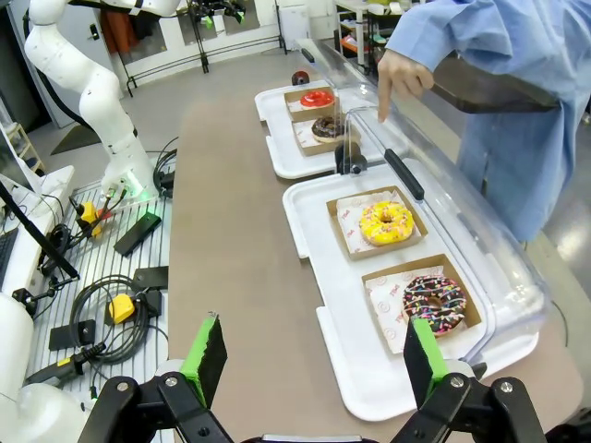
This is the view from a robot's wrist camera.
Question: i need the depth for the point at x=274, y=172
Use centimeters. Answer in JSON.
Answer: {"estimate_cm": 73.8}

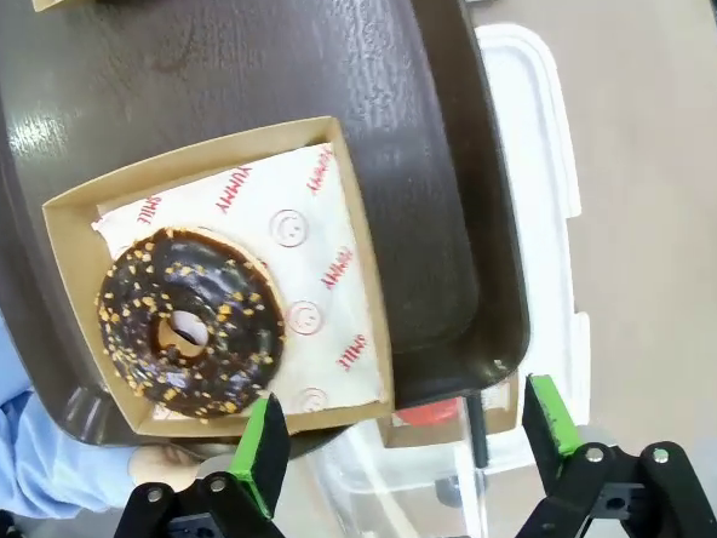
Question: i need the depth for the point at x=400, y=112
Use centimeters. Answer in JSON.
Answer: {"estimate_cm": 20.8}

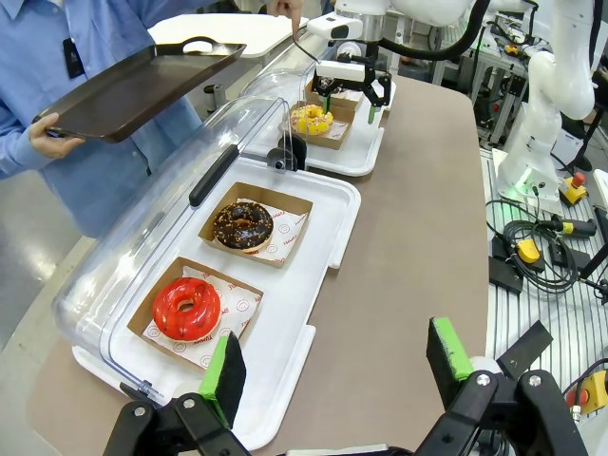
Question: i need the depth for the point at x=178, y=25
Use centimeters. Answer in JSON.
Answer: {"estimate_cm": 139.2}

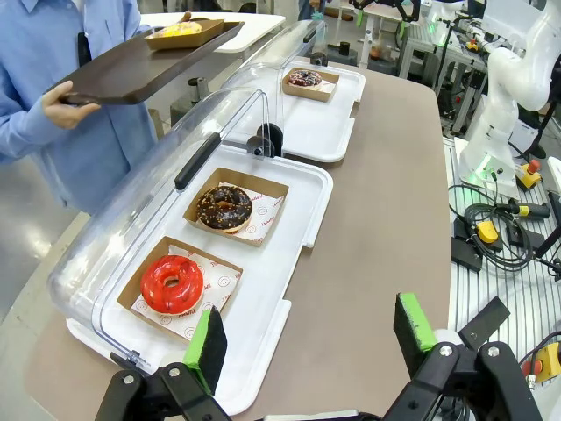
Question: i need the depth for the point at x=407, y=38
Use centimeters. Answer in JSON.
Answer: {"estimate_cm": 190.4}

